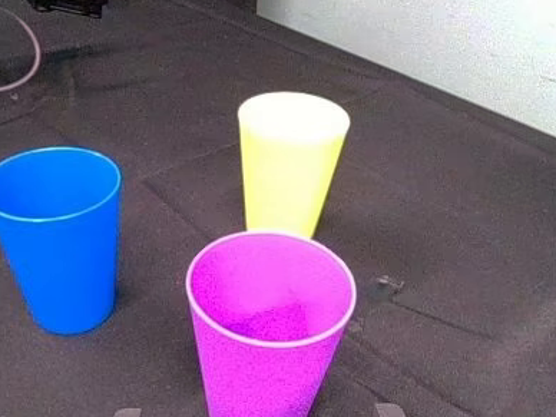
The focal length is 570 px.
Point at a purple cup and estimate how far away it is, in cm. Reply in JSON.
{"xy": [271, 297], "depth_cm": 25.3}
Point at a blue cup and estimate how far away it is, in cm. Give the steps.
Position in the image: (52, 199)
Edges: (50, 148), (50, 331)
Size in the image = 331 − 148 = 183 px
Actual size ≈ 9.4 cm
Depth = focal length × actual size ÷ size in the image = 570 × 9.4 ÷ 183 = 29.3 cm
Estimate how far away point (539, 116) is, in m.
0.751
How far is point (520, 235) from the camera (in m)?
0.378
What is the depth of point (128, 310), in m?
0.312
